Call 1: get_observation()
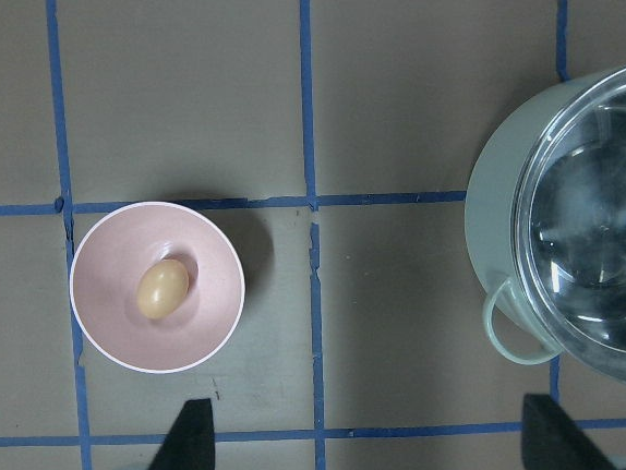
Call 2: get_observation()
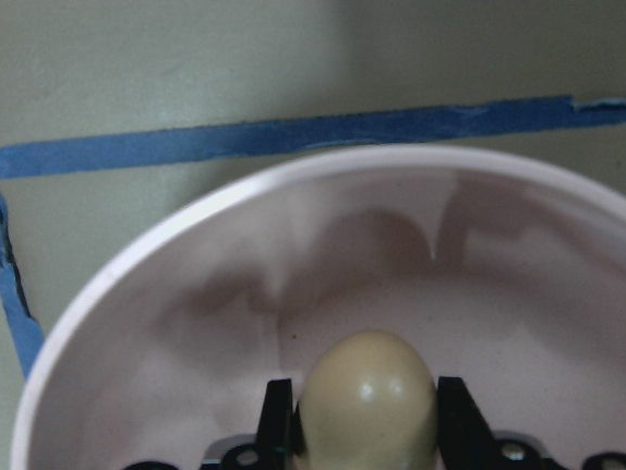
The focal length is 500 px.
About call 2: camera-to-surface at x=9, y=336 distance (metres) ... 0.163
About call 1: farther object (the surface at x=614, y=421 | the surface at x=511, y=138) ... surface at x=614, y=421
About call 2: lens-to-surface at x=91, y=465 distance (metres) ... 0.117
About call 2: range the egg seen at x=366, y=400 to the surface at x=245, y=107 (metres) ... 0.087
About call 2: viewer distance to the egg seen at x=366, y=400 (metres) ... 0.136
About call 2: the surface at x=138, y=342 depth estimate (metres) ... 0.123
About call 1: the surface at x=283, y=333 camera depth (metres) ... 0.506
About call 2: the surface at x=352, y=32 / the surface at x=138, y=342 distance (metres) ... 0.098
